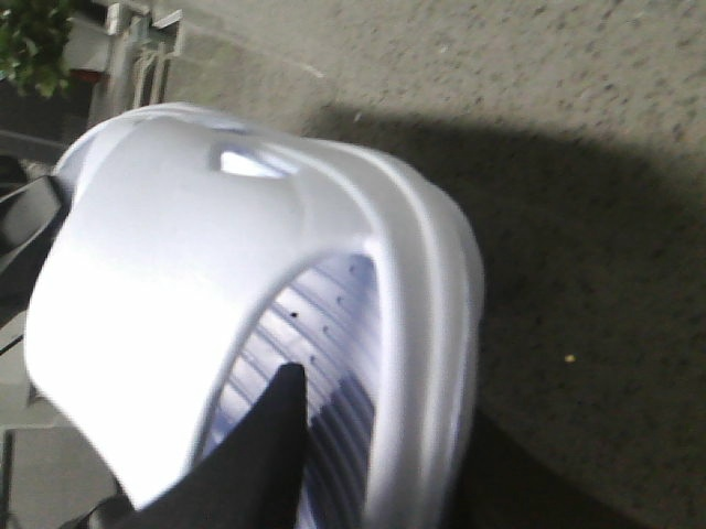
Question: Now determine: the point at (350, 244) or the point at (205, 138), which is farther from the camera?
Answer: the point at (205, 138)

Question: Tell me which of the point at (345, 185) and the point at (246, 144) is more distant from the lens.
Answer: the point at (246, 144)

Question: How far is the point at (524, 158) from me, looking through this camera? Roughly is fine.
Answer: 0.18m

